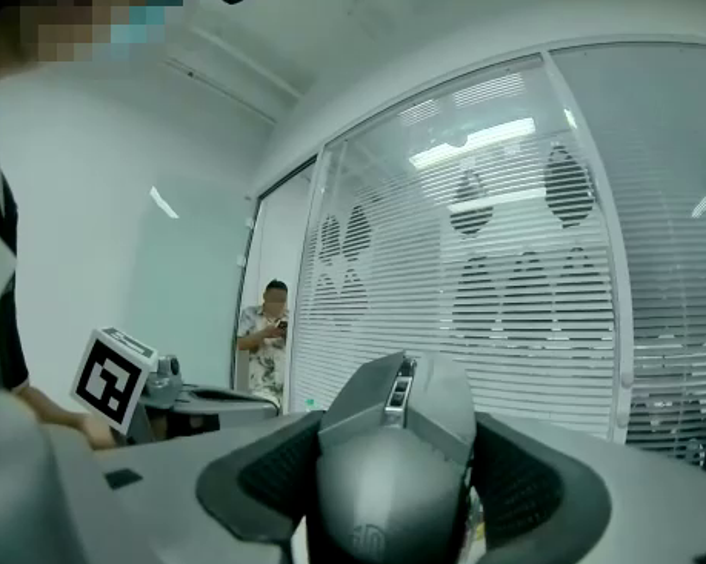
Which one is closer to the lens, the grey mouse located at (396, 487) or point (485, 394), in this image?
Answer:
the grey mouse located at (396, 487)
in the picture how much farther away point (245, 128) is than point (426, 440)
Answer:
199.1 cm
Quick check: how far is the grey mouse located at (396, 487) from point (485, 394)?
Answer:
61.1 cm
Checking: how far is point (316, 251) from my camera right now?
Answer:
119.1 cm
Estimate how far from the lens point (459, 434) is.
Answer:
7.0 cm
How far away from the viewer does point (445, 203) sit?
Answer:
73.7 cm
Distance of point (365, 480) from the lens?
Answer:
6.6 cm
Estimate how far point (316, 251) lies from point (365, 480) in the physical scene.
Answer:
116.3 cm
